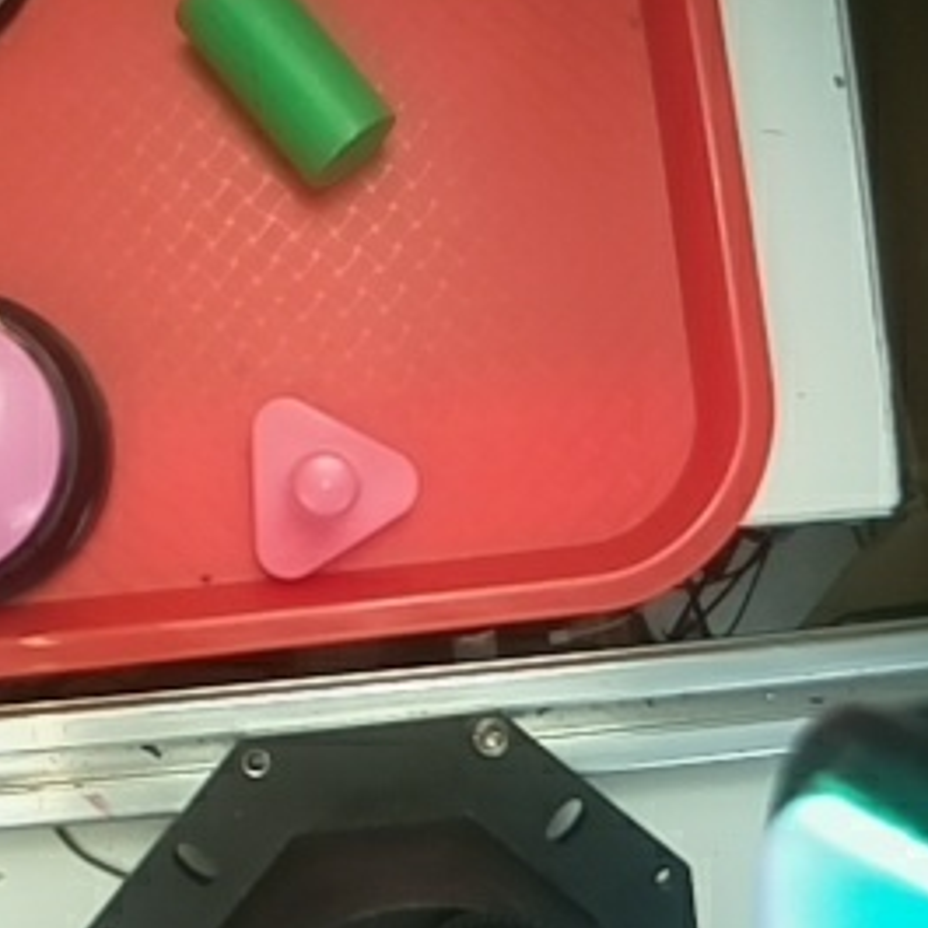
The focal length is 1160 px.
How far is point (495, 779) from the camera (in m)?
0.286
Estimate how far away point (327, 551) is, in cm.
30.2
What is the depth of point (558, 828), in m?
0.284
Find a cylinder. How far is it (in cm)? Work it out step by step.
Location: (243, 19)
Endpoints: (239, 103), (326, 32)
Apparent size = √((326 − 239)² + (103 − 32)²) = 112 px
Real size ≈ 2.9 cm
Depth = focal length × real size ÷ apparent size = 1160 × 2.9 ÷ 112 = 30.0 cm
